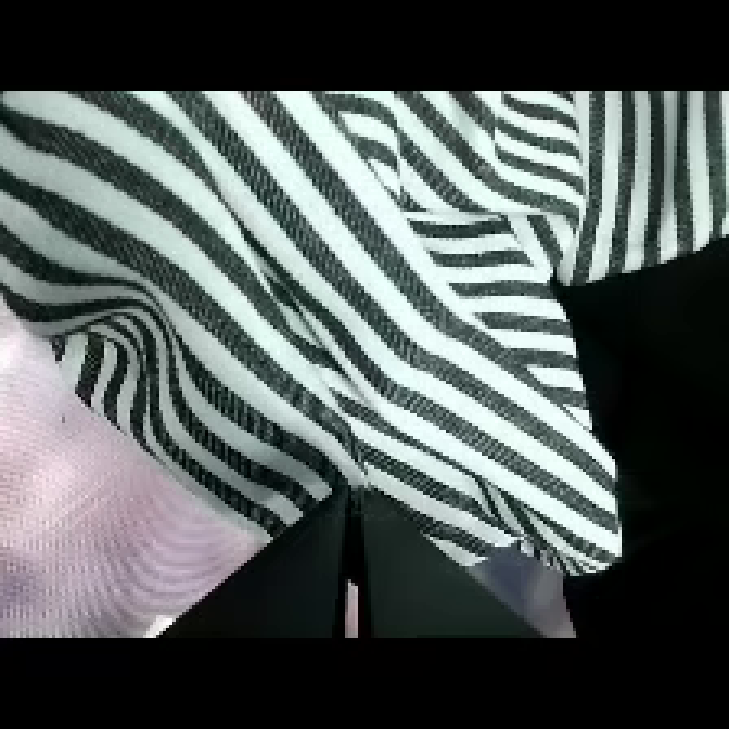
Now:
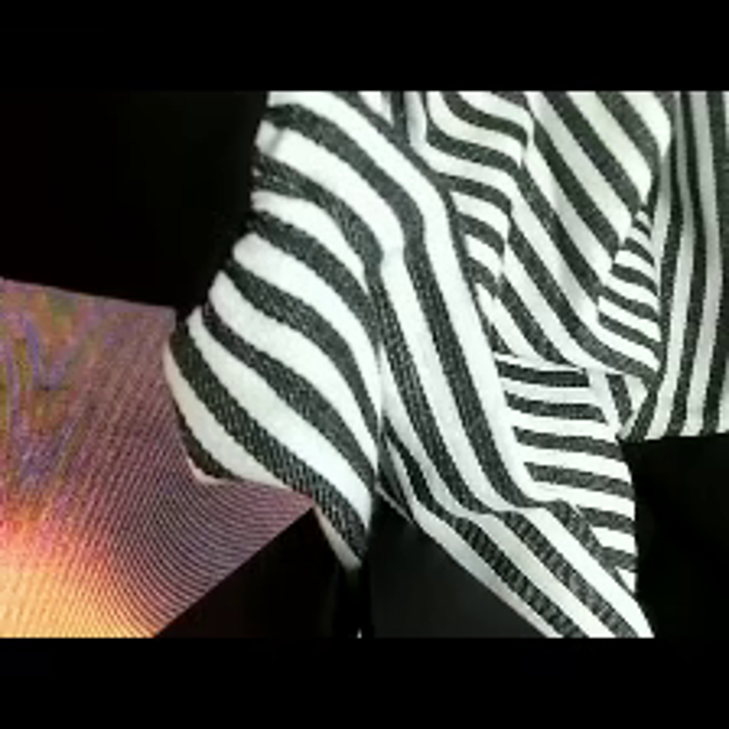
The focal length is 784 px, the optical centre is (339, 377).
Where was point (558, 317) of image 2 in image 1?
[458, 159]
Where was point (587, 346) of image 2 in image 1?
[492, 184]
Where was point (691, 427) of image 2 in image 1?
[633, 262]
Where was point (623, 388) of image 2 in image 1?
[547, 229]
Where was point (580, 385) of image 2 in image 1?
[501, 232]
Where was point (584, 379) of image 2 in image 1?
[504, 225]
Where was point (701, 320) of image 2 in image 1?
[636, 151]
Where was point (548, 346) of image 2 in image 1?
[456, 193]
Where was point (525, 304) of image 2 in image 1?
[420, 150]
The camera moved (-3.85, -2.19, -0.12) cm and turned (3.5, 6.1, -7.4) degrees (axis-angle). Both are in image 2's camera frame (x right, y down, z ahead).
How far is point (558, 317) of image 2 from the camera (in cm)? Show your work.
In image 1: (458, 159)
Lens distortion: small
Corrected for the turn = (458, 159) rotated by (-3.5, -6.1, 7.4) degrees = (396, 223)
Disparity in x = 396 − 558 = -162 px
Pixels from centre = 396 − 339 = 57 px
Depth = (focal length × move right − pixels from centre × move ahead) ÷ disparity = (784 × (-3.85) − 57 × (-0.12)) ÷ (-162) = (-3018.4 − (-6.84)) ÷ (-162) = -3011.56 ÷ (-162) = 18.6 cm
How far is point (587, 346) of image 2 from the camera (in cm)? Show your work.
In image 1: (492, 184)
Lens distortion: small
Corrected for the turn = (492, 184) rotated by (-3.5, -6.1, 7.4) degrees = (425, 252)
Disparity in x = 425 − 587 = -162 px
Pixels from centre = 425 − 339 = 86 px
Depth = (focal length × move right − pixels from centre × move ahead) ÷ disparity = (784 × (-3.85) − 86 × (-0.12)) ÷ (-162) = (-3018.4 − (-10.32)) ÷ (-162) = -3008.08 ÷ (-162) = 18.6 cm
